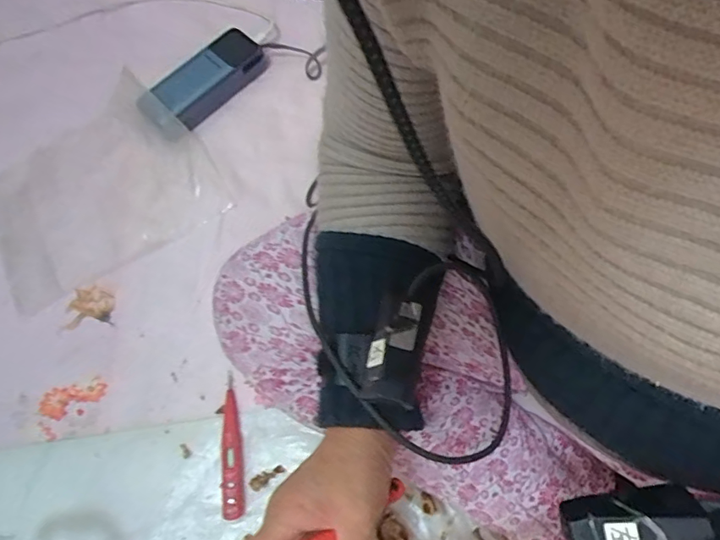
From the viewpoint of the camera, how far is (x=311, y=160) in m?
0.607

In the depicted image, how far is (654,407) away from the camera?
0.957 ft

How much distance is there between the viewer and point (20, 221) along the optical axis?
595mm

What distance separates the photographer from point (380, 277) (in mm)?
357

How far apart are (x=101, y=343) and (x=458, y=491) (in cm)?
37.8

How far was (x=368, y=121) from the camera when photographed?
32.8 cm

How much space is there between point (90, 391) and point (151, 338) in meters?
0.074

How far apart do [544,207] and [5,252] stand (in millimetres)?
598

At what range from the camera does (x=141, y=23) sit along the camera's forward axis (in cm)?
72.8

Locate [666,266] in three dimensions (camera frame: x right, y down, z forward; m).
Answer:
(0.100, -0.001, 0.161)

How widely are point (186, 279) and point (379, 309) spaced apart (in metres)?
0.286

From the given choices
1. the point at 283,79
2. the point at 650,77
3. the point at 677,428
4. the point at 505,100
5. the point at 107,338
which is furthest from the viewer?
the point at 283,79

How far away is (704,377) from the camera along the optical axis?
18.5 cm

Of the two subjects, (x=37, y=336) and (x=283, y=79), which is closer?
(x=37, y=336)

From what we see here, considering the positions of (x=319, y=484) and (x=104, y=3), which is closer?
(x=319, y=484)

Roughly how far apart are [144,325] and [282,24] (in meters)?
0.428

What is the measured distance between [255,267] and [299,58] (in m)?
0.350

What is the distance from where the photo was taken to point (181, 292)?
553 millimetres

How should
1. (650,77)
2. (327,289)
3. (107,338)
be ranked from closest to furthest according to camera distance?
(650,77) < (327,289) < (107,338)

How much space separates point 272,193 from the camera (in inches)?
23.33

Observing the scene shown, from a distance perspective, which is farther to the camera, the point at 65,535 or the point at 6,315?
the point at 6,315

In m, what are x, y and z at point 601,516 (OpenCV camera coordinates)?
(0.122, 0.125, 0.250)

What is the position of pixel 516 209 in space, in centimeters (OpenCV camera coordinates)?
(6.8, -2.6, 21.6)
